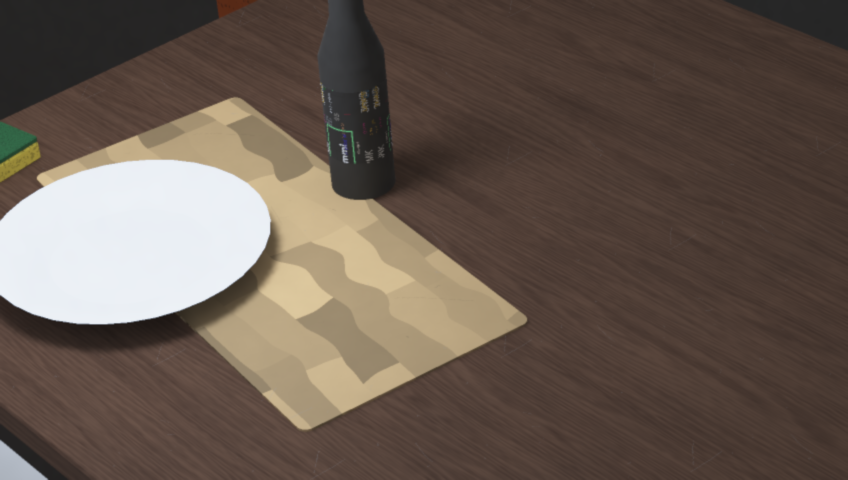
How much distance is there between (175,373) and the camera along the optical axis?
1650mm

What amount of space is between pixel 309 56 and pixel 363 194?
11.24 inches

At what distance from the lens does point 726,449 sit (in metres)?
1.528

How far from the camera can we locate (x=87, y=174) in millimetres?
1866

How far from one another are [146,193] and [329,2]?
0.864ft

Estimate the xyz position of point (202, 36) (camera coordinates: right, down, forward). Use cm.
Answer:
(-23.6, -21.7, 212.3)

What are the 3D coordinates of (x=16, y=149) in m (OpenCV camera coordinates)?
(-0.391, -0.087, 1.911)

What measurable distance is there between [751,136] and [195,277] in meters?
0.546

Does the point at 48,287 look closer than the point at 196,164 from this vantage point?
Yes

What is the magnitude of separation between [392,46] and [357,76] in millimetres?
318

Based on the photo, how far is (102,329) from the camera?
5.599 feet

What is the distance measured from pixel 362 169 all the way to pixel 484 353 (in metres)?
0.259

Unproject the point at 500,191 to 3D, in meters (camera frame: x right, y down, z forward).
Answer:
(0.071, -0.045, 1.841)

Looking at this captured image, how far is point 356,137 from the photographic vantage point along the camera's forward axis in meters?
1.801

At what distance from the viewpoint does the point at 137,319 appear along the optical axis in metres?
1.671

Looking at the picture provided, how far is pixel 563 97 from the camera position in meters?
1.971

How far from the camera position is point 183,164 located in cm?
186.8

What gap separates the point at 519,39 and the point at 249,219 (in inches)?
16.65

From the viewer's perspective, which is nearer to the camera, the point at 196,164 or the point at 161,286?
the point at 161,286

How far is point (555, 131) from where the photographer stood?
6.300ft
